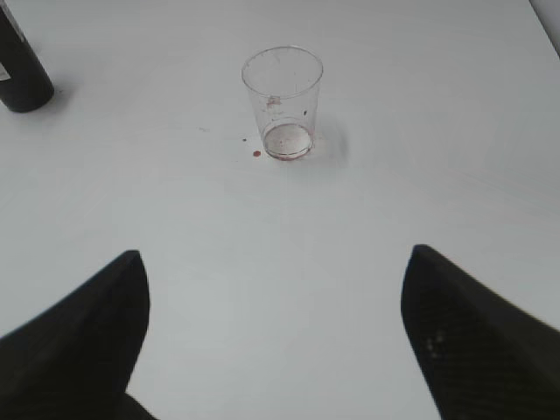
Let me know the depth of the spot at pixel 385,381. In cm, please. No need to be exact. Write numbers in words.
Answer:
thirty-one centimetres
Let me know the depth of the spot at pixel 164,163. In cm, please. No need to be exact. Write numbers in words.
Answer:
forty-four centimetres
Let me know the depth of the spot at pixel 530,277. In cm, please. No need to be exact. Write numbers in words.
Answer:
thirty-five centimetres
